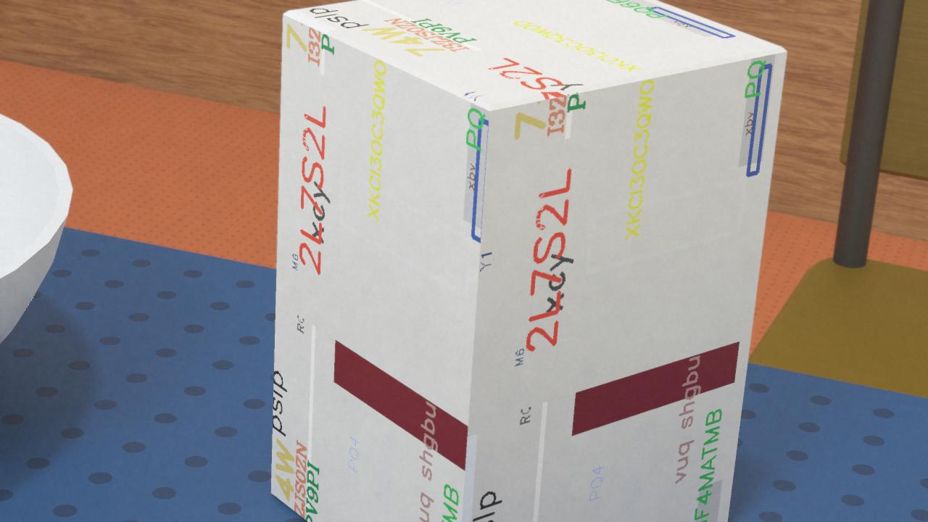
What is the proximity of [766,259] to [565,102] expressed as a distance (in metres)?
2.57

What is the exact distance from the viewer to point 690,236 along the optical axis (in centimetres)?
40.7

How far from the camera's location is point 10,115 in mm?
3268

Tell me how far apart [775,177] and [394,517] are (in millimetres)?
2694

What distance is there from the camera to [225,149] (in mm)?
3183

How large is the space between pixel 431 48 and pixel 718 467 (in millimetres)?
115

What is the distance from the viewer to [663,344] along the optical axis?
41.4 cm

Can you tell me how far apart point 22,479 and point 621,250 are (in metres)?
0.15

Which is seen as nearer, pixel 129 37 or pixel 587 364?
pixel 587 364

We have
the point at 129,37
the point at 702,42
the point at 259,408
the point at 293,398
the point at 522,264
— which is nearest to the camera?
the point at 522,264

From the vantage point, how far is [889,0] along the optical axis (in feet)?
5.28

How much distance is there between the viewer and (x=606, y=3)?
0.43 m

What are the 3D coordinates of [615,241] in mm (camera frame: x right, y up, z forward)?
(29, 4, 394)

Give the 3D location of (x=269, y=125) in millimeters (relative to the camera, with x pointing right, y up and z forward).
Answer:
(-314, 218, 3296)

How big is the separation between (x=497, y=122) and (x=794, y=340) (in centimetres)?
122.5

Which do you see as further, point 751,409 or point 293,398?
point 751,409

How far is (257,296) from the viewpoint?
54.9 centimetres

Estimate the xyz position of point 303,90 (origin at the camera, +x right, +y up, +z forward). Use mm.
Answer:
(-32, 34, 408)

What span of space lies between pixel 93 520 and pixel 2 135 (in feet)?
0.38

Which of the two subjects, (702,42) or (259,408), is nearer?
(702,42)

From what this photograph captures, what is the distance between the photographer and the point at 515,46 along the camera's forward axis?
395 mm

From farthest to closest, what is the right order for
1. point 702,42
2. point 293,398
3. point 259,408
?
point 259,408, point 293,398, point 702,42

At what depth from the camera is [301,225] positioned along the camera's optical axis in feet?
1.38
